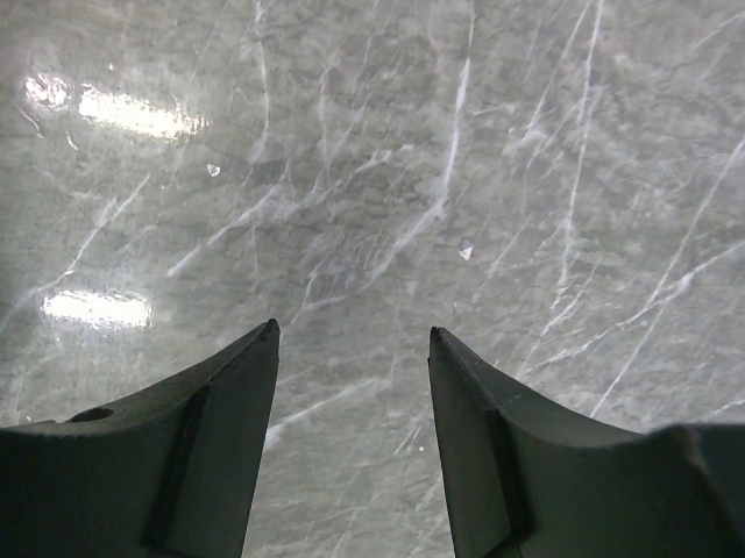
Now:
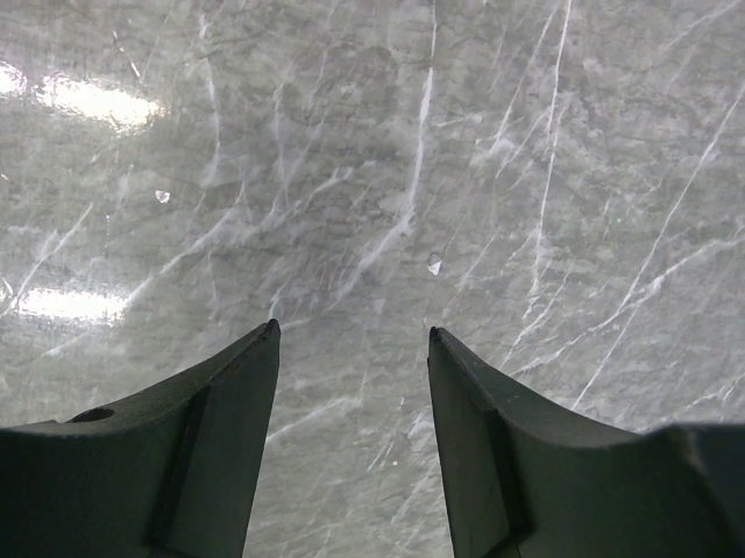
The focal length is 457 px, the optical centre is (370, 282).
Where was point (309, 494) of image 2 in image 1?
[336, 474]
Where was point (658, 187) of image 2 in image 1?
[687, 183]
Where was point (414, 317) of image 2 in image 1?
[445, 301]
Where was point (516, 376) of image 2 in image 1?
[542, 367]
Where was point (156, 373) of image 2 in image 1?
[198, 342]
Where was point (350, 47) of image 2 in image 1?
[393, 35]
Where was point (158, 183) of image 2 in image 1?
[210, 157]
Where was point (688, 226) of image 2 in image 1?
[718, 224]
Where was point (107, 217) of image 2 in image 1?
[162, 188]
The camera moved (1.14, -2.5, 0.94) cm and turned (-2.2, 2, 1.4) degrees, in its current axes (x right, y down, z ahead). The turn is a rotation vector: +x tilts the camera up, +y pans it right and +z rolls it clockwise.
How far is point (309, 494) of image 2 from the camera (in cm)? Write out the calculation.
In image 1: (336, 474)
Lens distortion: small
Without the rotation = (336, 474) rotated by (2.2, -2, -1.4) degrees = (325, 455)
Shift in y = 455 - 494 = -39 px
Pixels from centre = 455 - 282 = 173 px
Depth = (focal length * move down - pixels from centre * move ahead) / shift = (457 * (-2.5) - 173 * 0.94) / (-39) = (-1142.5 - 162.62) / (-39) = -1305.12 / (-39) = 33.5 cm
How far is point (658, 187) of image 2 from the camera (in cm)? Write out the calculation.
In image 1: (687, 183)
Lens distortion: small
Without the rotation = (687, 183) rotated by (2.2, -2, -1.4) degrees = (664, 160)
Shift in y = 160 - 187 = -27 px
Pixels from centre = 160 - 282 = -122 px
Depth = (focal length * move down - pixels from centre * move ahead) / shift = (457 * (-2.5) - (-122) * 0.94) / (-27) = (-1142.5 - (-114.68)) / (-27) = -1027.82 / (-27) = 38.1 cm
